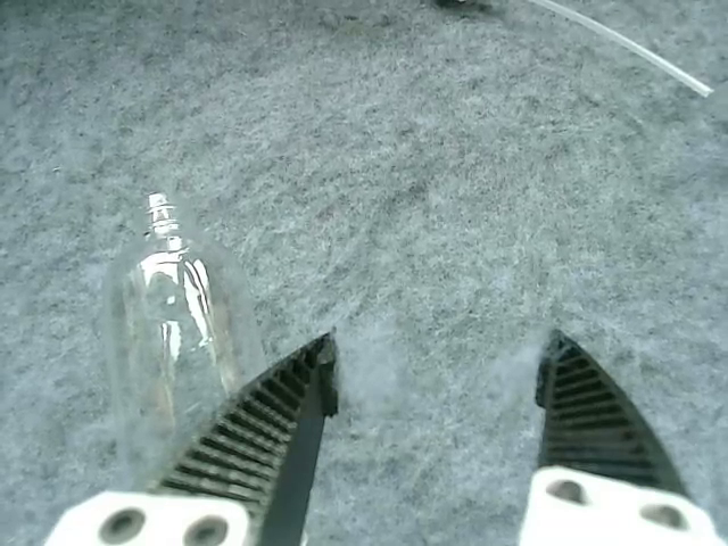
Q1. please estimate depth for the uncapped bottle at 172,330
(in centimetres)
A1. 17.4 cm.

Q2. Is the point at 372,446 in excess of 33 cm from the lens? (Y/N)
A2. N.

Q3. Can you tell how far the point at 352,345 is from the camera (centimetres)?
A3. 16.7 cm.

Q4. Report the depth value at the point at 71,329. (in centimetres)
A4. 17.8 cm.

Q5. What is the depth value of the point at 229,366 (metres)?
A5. 0.168 m.

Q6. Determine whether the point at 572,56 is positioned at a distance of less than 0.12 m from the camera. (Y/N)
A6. N.

